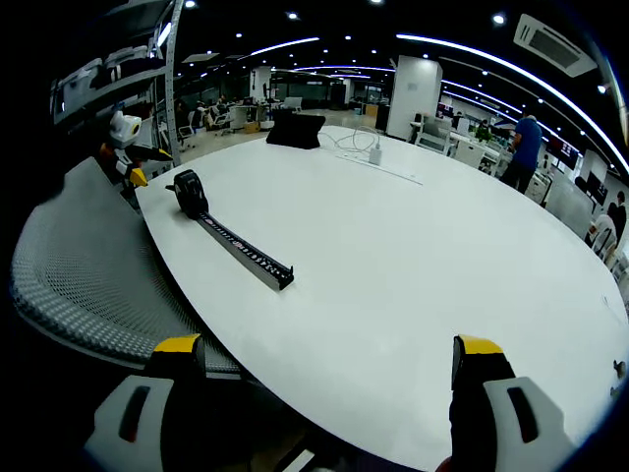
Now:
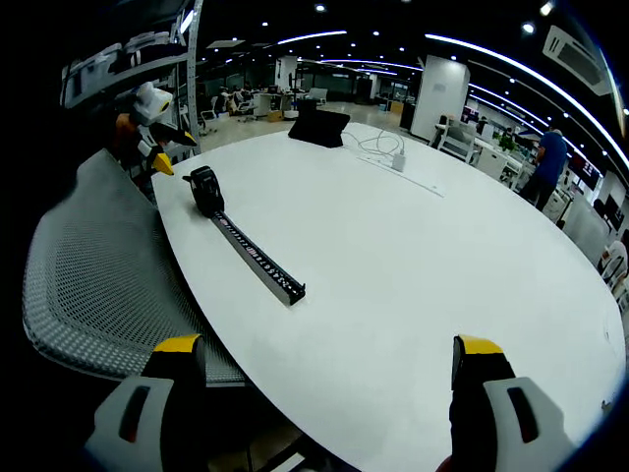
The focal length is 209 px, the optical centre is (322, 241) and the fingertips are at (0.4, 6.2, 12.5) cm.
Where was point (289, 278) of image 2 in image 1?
[276, 264]
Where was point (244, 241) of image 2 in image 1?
[229, 236]
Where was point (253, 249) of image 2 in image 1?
[239, 242]
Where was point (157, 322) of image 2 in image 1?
[152, 317]
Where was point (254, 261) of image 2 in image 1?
[241, 253]
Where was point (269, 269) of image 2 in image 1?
[256, 259]
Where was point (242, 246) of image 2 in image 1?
[228, 241]
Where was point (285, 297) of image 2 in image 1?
[274, 282]
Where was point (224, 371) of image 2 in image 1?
[219, 361]
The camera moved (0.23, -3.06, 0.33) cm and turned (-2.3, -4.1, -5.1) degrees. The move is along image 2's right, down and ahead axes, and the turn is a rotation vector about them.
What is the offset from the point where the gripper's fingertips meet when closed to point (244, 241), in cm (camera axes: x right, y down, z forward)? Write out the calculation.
Same point in image 1: (229, 236)
Lens distortion: too large to triangulate
Depth by eye ≈ 30.9 cm
Right of the camera ≈ -12.1 cm
Down from the camera ≈ 0.0 cm
Offset = (right, down, depth) - fingertips = (-12.1, 0.0, 30.9) - (0.4, 6.2, 12.5) = (-12.5, -6.2, 18.4) cm
Between the fingers? no
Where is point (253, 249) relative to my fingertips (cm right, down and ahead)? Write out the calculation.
Same point in image 1: (239, 242)
Lens distortion: small
With the camera's turn undone = (239, 242) rotated by (2.3, 4.1, 5.1) degrees = (256, 227)
Parallax in y = 227 - 249 = -22 px
Pixels from centre = 227 - 241 = -14 px
Depth = (focal length · move down - pixels from centre · move ahead) / parallax = (209 · (-3.06) - (-14) · 0.33) / (-22) = (-639.54 - (-4.62)) / (-22) = -634.92 / (-22) = 28.9 cm
Right of the camera ≈ -9.9 cm
Down from the camera ≈ 1.1 cm
Offset = (right, down, depth) - fingertips = (-9.9, 1.1, 28.9) - (0.4, 6.2, 12.5) = (-10.3, -5.1, 16.4) cm
Between the fingers? no
